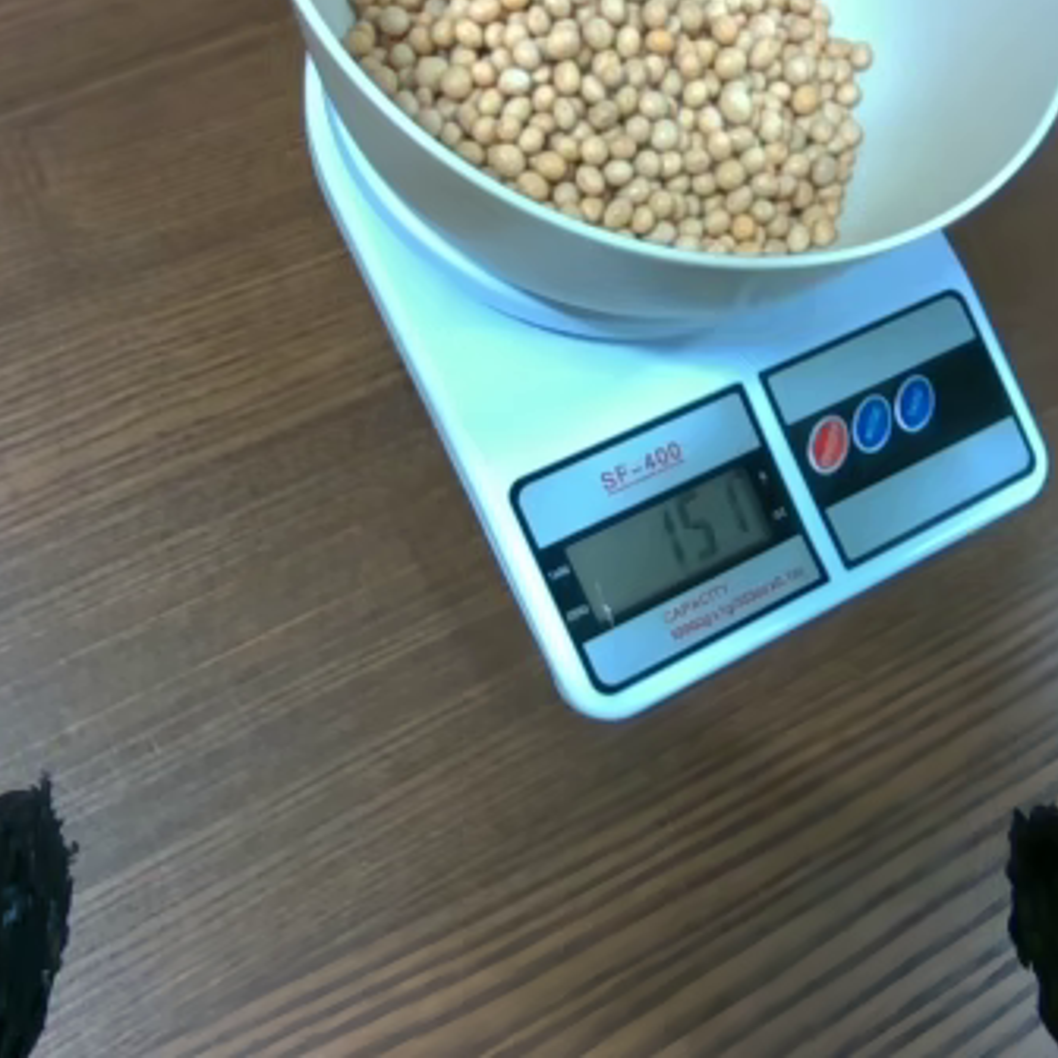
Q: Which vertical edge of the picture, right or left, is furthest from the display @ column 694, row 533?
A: left
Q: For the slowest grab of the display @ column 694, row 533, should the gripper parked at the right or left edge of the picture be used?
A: left
